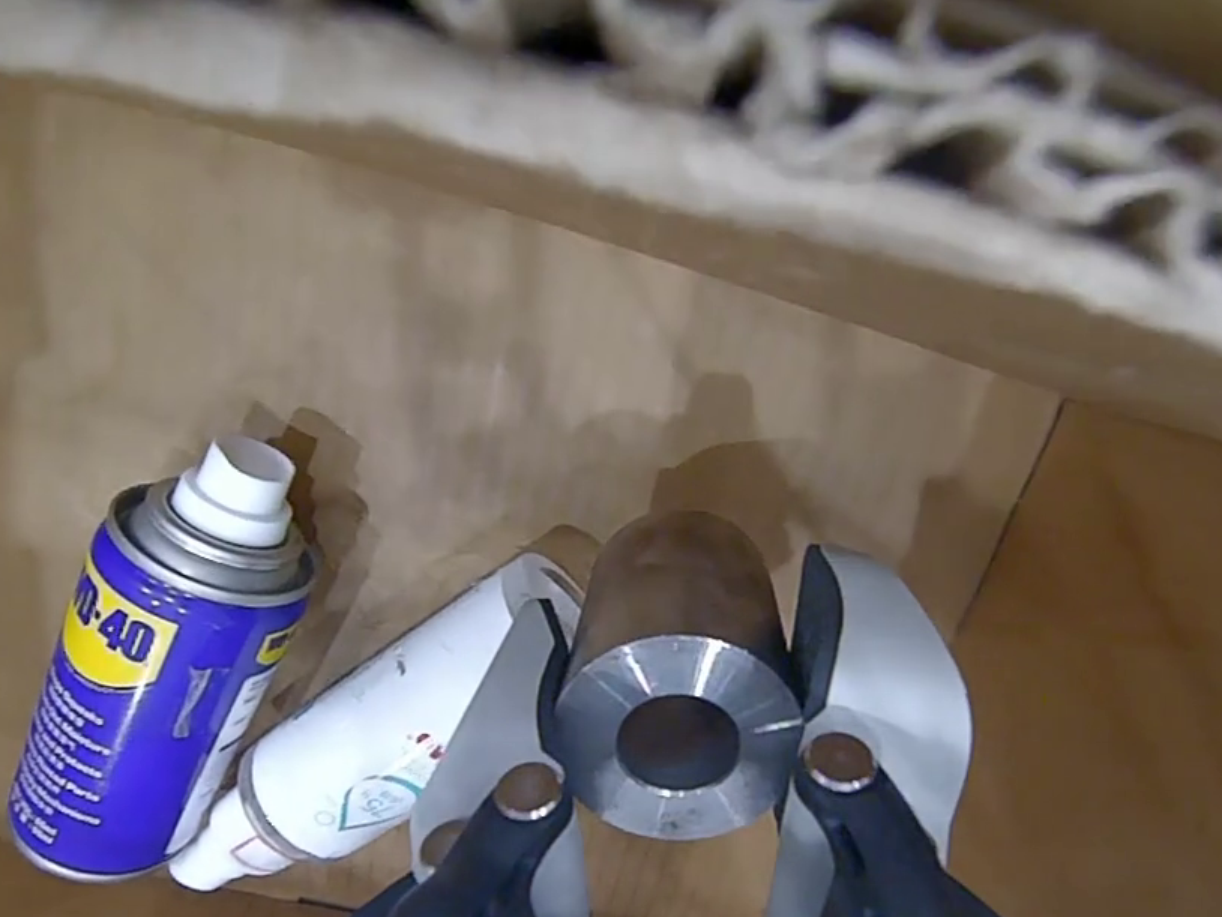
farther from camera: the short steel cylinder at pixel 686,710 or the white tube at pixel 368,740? The white tube is further.
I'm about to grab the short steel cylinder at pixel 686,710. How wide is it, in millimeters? About 32mm.
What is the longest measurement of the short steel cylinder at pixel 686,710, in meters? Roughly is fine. Probably 0.05m.
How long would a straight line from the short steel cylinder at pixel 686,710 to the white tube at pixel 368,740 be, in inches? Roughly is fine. Approximately 4in.
